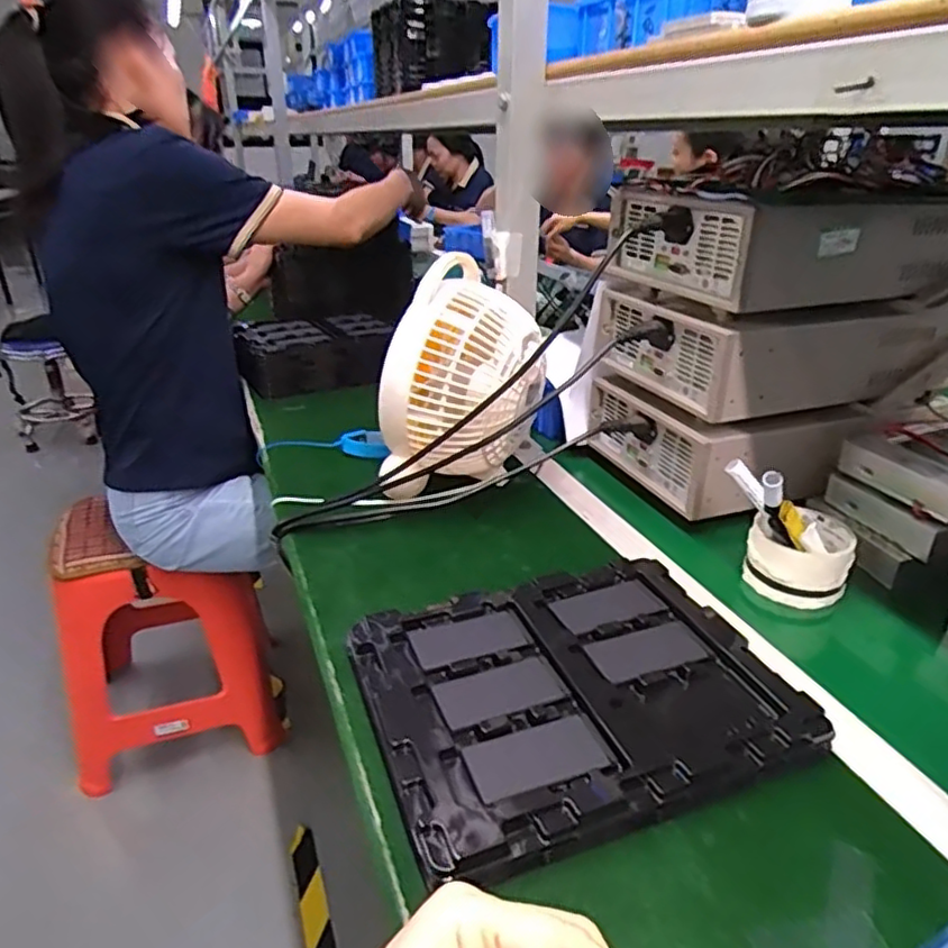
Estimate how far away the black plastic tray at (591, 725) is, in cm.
48.5
